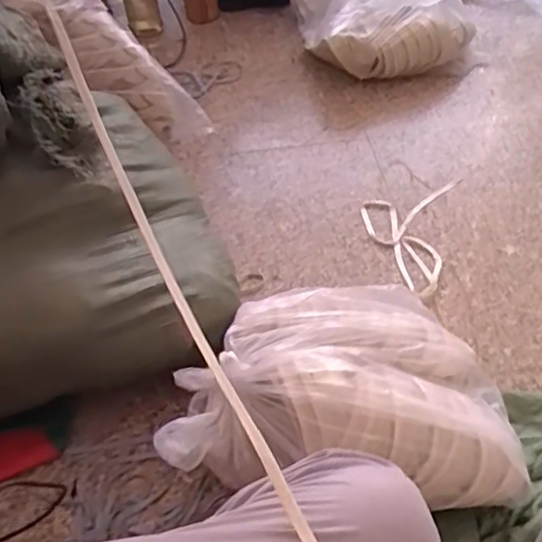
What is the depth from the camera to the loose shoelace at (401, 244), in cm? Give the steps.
Edges: (426, 196), (425, 301)
Physical size across the view ~ 19.6 cm
Size in pixels = sqrt((426 - 425)**2 + (301 - 196)**2) = 105 px
Focal length ~ 600 px
Depth = focal length * physical size / size in pixels = 600 * 19.6 / 105 = 112.0 cm
